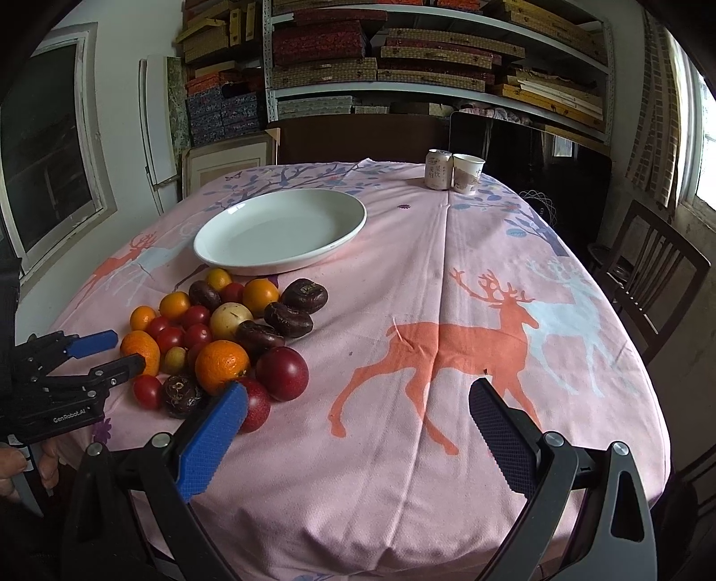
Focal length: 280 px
Question: How far off is the point at (227, 295) from the point at (317, 406)?
(1) 15.6 cm
(2) 7.1 cm
(3) 3.2 cm
(4) 1.5 cm
Answer: 1

Question: If I'm looking through this camera, how far away is the point at (227, 295)?
(1) 26.7 cm
(2) 13.4 cm
(3) 6.8 cm
Answer: 1

Question: Which sits in front relative to the camera, the point at (326, 126) or the point at (355, 491)?
(1) the point at (326, 126)
(2) the point at (355, 491)
Answer: 2

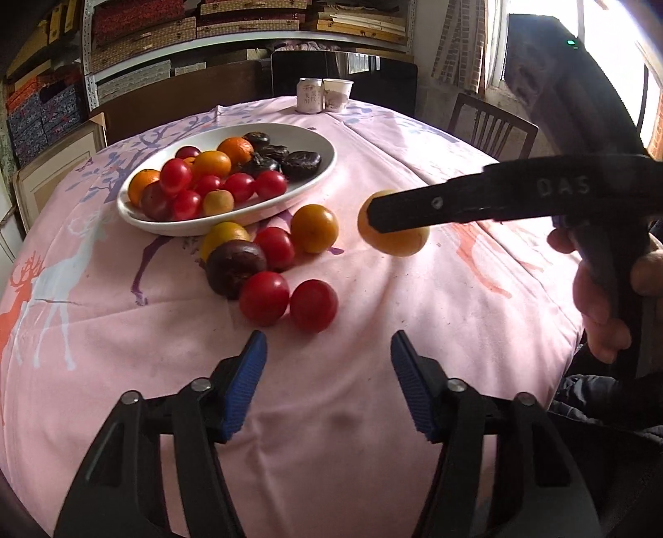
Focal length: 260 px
Question: How far off is the point at (202, 400) from the point at (208, 428)?
Answer: 1.1 cm

Question: If I'm looking through this camera, how far away is the point at (202, 400)?
(1) 6.7 cm
(2) 2.4 cm
(3) 4.0 cm
(4) 1.5 cm
Answer: 1

Question: Which sits in front relative to the camera, the point at (208, 428) or the point at (133, 145)?
(1) the point at (133, 145)
(2) the point at (208, 428)
Answer: 2

